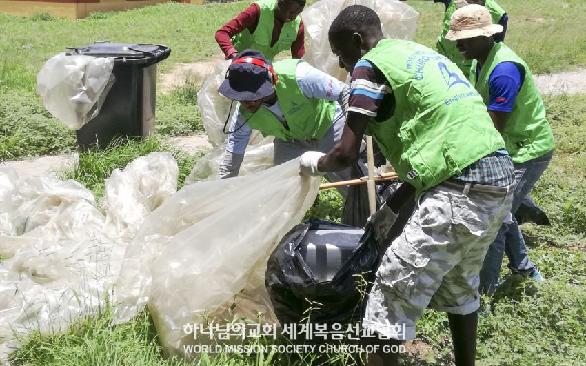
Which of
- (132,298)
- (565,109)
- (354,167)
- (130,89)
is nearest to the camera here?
(132,298)

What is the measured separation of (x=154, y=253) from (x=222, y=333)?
0.55 meters

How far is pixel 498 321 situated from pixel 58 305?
2.10 metres

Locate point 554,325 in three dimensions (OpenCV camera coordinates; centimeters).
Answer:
(131, 71, 331)

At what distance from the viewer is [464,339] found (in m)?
2.67

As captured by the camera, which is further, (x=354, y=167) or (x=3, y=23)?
(x=3, y=23)

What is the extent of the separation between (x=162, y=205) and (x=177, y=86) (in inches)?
213

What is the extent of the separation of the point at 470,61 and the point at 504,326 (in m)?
2.14

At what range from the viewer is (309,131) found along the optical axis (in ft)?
12.4

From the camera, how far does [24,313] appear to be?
2.93m

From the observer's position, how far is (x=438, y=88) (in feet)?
7.80

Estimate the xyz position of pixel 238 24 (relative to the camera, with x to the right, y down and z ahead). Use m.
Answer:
(-0.42, -1.23, 5.15)

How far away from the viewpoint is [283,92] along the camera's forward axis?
3.59 m

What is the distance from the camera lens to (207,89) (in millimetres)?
5518

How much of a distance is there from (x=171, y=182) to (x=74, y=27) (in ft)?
41.7

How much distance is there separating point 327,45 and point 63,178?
2.32 m

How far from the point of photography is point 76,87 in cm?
485

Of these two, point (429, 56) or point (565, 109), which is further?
point (565, 109)

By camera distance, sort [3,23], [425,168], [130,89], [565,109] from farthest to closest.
[3,23] → [565,109] → [130,89] → [425,168]

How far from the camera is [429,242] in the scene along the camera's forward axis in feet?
7.78

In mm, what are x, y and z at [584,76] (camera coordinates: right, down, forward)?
(3897, -1417, 8815)

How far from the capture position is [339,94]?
3.62 m

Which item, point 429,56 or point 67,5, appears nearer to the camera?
point 429,56
